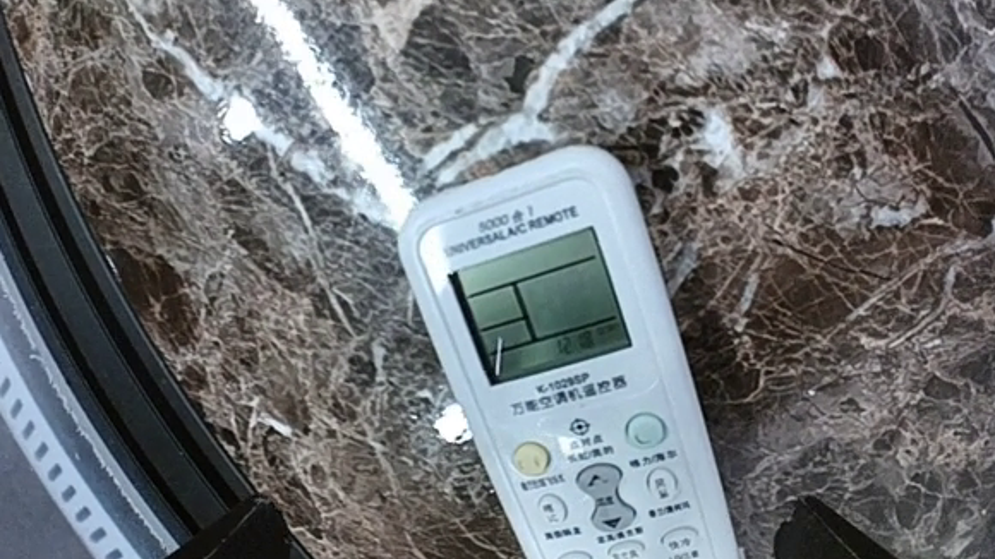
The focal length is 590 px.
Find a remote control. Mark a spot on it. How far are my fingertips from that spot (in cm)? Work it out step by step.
Where the fingertips would meet: at (534, 539), depth ≈ 9.4 cm
Remote control: at (575, 395), depth ≈ 11.6 cm
Forward = object depth − fingertip depth = 11.6 − 9.4 = 2.2 cm
Right of the fingertips ≈ 0.8 cm
Down from the fingertips ≈ -2.1 cm
Distance = √(forward² + right² + down²) = √(2.2² + 0.8² + (-2.1)²) = 3.1 cm
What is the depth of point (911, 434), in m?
0.13
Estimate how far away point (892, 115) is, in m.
0.12
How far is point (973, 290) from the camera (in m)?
0.12
